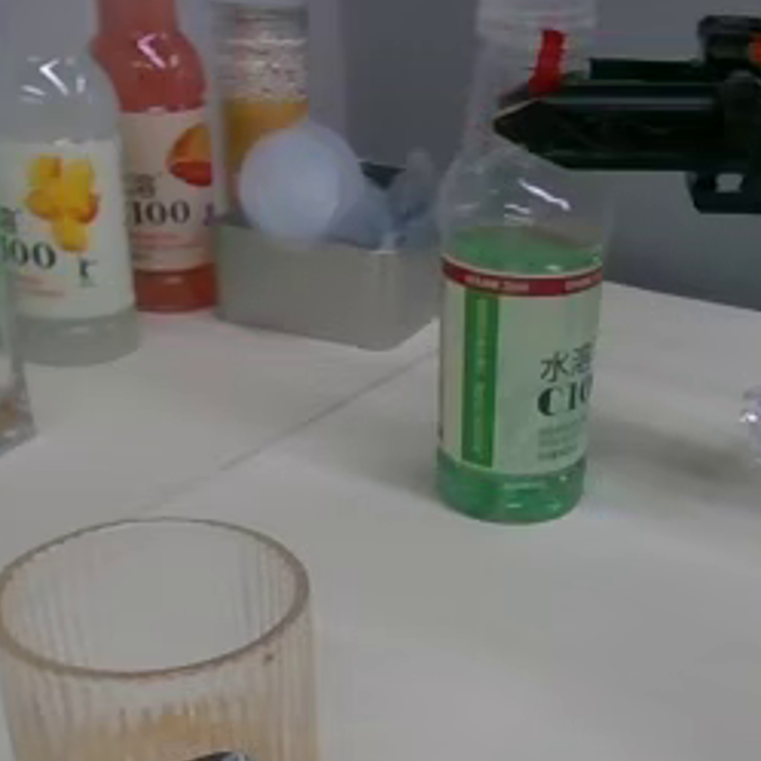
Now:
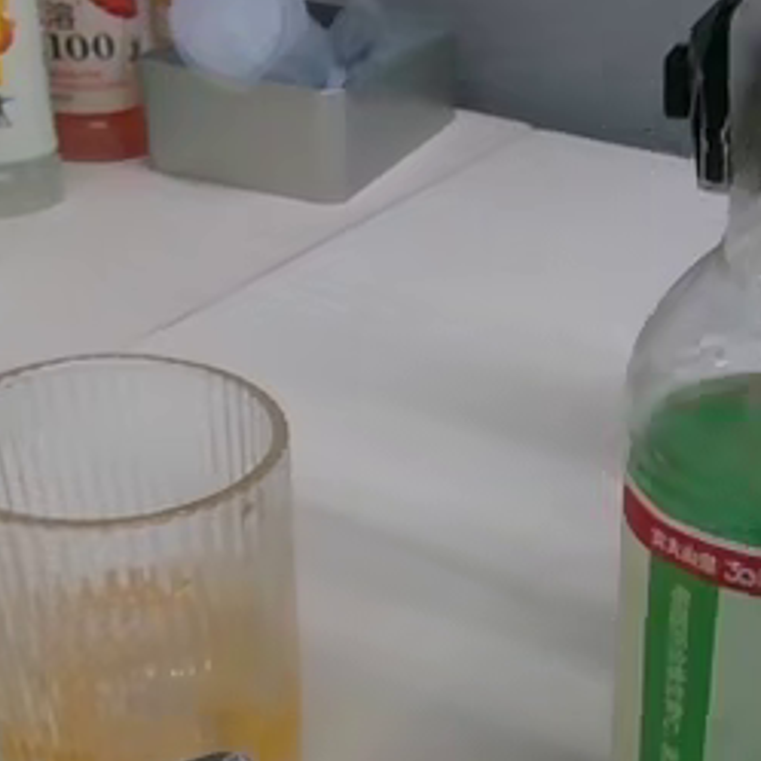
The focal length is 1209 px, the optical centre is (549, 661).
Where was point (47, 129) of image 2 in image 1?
[126, 287]
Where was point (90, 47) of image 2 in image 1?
[168, 212]
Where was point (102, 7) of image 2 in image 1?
[181, 178]
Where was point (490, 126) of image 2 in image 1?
hidden
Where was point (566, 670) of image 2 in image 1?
out of view
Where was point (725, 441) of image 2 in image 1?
moved
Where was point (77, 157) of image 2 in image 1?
[154, 308]
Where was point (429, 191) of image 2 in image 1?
hidden
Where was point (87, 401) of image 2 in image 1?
[137, 560]
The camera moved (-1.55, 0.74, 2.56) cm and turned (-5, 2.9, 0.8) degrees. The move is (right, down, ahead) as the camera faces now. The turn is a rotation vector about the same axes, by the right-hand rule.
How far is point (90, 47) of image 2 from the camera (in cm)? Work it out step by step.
Same point in image 1: (168, 212)
Lens distortion: too large to triangulate
Estimated depth: about 58.2 cm
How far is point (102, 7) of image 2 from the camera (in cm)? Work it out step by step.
Same point in image 1: (181, 178)
Lens distortion: too large to triangulate
Estimated depth: about 57.9 cm
